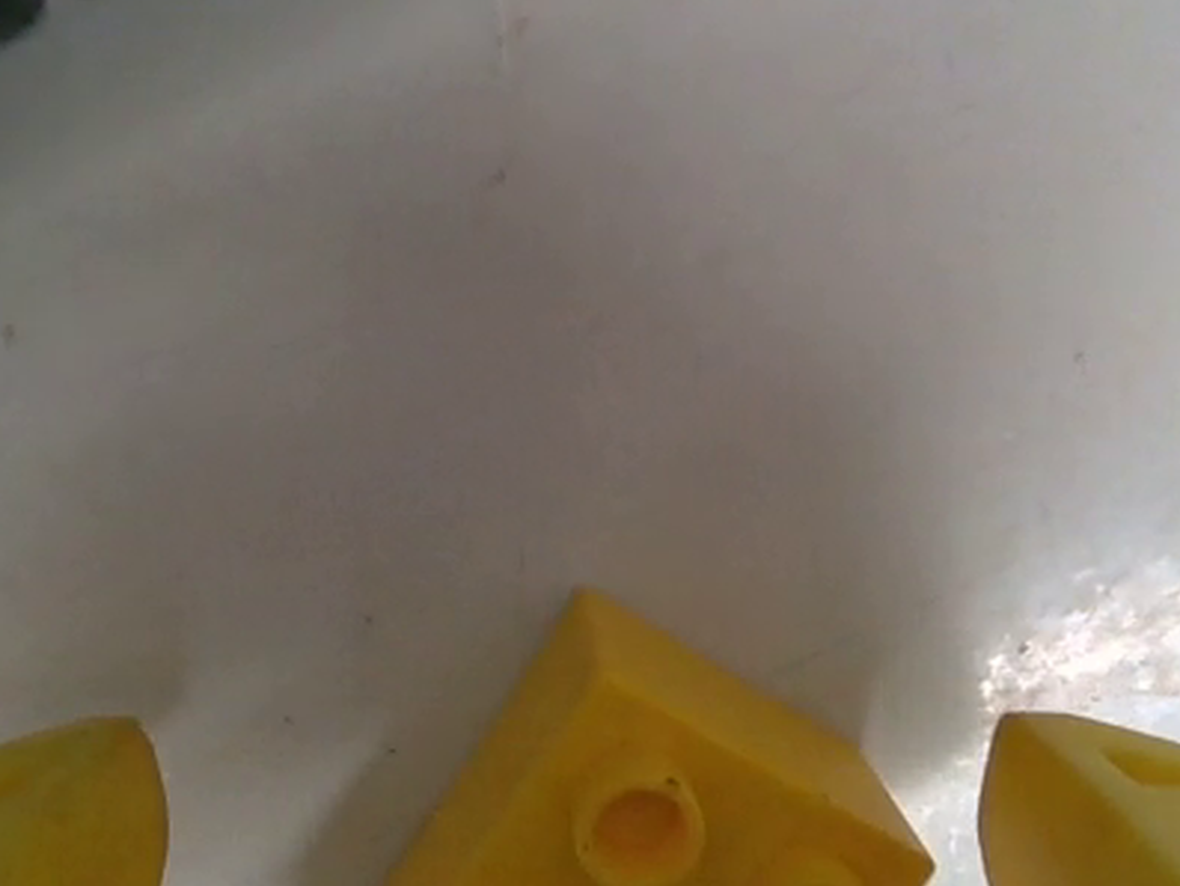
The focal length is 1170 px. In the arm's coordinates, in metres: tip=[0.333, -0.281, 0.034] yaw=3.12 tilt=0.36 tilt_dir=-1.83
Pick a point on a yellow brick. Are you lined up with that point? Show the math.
Yellow brick: pixel (628, 866)
Spot straight below the gripper: (571, 778)
Gap right in the image ~ 0.004 m
Gap up in the image ~ -0.003 m
Image right, in the arm's axes = (cos(yaw), sin(yaw)) = (cos(3.12), sin(3.12)) = (-1.000, 0.022)
Image up, in the arm's axes = (-sin(yaw), cos(yaw)) = (-0.022, -1.000)
Move = gap right * image right + gap up * image up = 0.004 * (-1.000, 0.022) + (-0.003) * (-0.022, -1.000) = (-0.004, 0.003) m
New position = tip + move = (0.333, -0.281) + (-0.004, 0.003) = (0.329, -0.278) m
Distance to move = sqrt((-0.004)**2 + 0.003**2) = 0.005 m
Lined up (within 0.02 m)? 0.005 < 0.02, so yes
